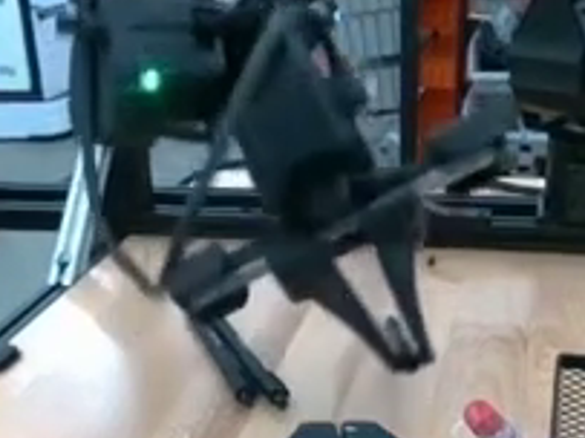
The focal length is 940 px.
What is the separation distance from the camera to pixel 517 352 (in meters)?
0.551

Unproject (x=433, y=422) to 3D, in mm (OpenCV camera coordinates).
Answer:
(73, 106, 482)

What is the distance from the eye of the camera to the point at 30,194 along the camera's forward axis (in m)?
0.822

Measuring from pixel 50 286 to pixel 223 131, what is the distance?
0.948 ft

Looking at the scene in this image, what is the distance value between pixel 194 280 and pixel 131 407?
91mm

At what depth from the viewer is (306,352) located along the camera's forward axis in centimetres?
56.2

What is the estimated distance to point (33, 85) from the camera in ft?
12.296

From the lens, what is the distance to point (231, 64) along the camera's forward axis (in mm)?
462

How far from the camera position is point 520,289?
2.079 ft

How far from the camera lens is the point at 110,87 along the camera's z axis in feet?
1.473

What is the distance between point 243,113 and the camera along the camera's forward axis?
0.439 m

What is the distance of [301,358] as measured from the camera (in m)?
0.554

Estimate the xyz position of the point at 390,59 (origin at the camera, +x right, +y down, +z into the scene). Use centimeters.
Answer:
(27.9, -45.8, 278.8)

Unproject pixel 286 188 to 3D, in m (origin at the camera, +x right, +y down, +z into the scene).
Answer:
(-0.004, -0.013, 0.445)
